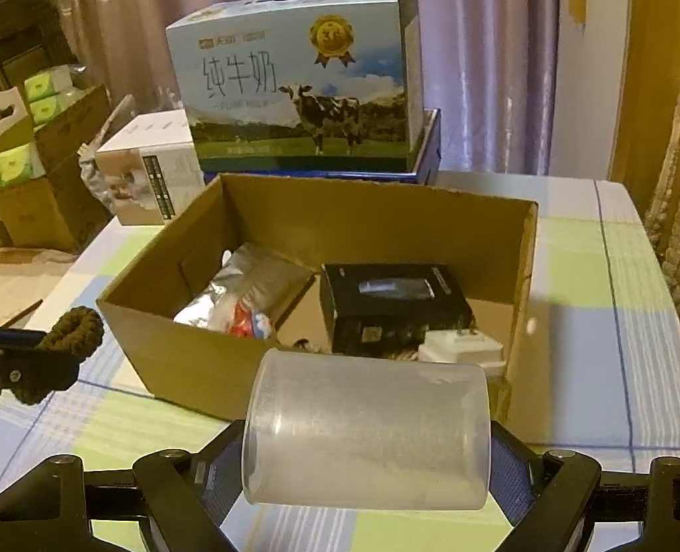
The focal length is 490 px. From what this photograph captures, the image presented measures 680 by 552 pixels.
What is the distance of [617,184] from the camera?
0.657 meters

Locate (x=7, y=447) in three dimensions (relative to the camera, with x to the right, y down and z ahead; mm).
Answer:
(-358, 174, 421)

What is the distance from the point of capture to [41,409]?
46.2 centimetres

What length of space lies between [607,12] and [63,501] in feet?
2.789

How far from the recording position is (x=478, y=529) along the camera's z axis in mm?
319

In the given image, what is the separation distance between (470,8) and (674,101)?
0.882 m

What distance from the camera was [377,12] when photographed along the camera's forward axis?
43.9 cm

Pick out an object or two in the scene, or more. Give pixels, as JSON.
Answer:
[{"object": "clear plastic cup", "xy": [367, 438]}]

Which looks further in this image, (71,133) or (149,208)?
(71,133)

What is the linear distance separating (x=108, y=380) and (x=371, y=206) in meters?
0.330

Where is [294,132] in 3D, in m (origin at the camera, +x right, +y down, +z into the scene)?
(-0.053, -0.164, 0.551)

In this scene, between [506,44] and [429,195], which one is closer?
[429,195]

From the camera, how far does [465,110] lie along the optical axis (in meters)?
1.457

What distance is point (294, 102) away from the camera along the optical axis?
526 mm

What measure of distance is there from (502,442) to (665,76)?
2.190 feet

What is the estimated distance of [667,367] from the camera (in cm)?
39.6

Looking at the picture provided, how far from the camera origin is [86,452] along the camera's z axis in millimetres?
414

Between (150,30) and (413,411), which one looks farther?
(150,30)
